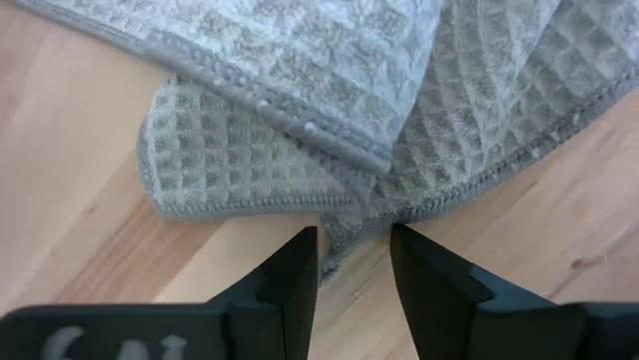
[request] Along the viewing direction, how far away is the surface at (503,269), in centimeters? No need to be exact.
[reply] 11 cm
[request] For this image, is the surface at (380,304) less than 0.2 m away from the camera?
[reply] yes
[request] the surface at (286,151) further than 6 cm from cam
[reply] yes
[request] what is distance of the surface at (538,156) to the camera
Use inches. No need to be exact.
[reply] 4 in
